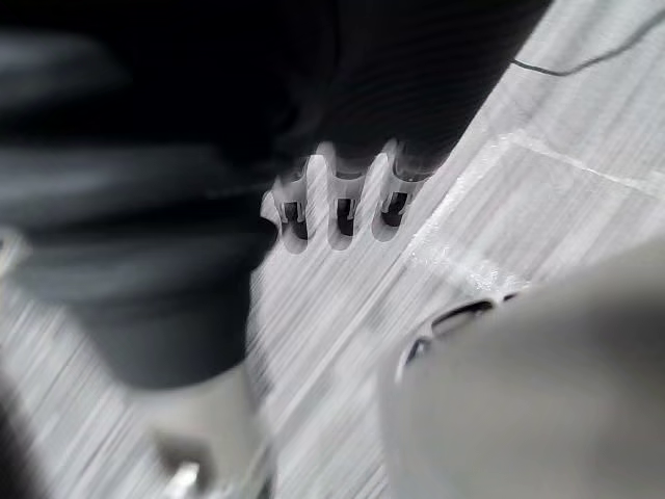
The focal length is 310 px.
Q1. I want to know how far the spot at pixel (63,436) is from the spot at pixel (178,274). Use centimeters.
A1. 113.0

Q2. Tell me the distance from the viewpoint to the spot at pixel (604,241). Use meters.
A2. 0.449

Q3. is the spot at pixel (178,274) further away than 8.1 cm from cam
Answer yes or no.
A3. No

